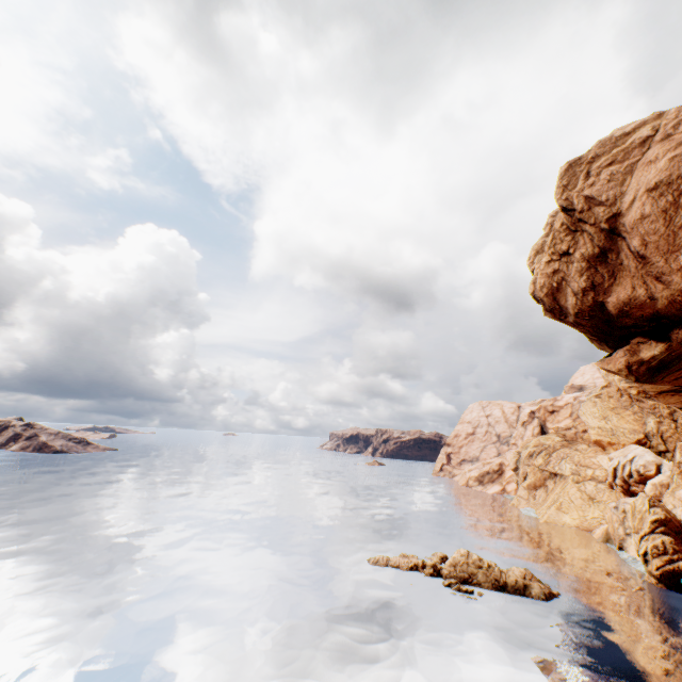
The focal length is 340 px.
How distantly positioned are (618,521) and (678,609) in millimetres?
18923

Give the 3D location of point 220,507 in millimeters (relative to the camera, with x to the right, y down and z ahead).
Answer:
(-19685, 27143, 55500)

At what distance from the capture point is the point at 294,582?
30.7m

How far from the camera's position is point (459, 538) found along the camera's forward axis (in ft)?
154

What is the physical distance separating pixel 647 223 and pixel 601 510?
2324 inches

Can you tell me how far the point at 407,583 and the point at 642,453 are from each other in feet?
152

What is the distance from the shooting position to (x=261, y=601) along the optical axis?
27062mm

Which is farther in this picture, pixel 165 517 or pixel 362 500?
pixel 362 500

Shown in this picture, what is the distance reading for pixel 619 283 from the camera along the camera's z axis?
19641mm

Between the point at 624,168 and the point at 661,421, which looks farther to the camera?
the point at 661,421

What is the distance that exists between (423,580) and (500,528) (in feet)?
92.3

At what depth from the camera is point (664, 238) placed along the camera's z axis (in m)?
16.4

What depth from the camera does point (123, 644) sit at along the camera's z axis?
2094 centimetres

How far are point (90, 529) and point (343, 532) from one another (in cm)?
3142

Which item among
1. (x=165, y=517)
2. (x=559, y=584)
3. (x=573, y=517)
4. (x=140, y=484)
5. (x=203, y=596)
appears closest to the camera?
(x=203, y=596)

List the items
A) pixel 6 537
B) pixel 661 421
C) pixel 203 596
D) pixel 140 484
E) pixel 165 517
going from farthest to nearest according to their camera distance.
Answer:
1. pixel 140 484
2. pixel 661 421
3. pixel 165 517
4. pixel 6 537
5. pixel 203 596

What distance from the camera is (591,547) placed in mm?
47000

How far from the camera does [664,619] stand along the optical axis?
28.2 m

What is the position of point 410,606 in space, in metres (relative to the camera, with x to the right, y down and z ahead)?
(5.66, 21.56, 27.66)

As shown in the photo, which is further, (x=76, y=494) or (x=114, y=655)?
(x=76, y=494)

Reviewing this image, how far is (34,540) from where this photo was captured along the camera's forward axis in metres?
36.6

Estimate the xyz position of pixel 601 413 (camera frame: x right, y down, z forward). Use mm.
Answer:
(51717, 14489, 67688)

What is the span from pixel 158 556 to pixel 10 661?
15956mm
